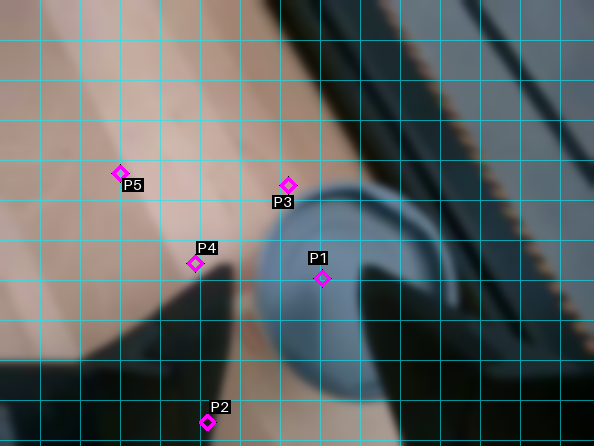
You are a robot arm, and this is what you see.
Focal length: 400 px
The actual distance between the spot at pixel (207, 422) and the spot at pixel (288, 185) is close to 0.123 m.
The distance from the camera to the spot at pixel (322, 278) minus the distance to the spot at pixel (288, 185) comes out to -0.063 m.
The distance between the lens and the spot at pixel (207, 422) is 0.081 m.
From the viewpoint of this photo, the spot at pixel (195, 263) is 0.166 m away.
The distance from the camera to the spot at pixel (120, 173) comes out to 0.166 m.
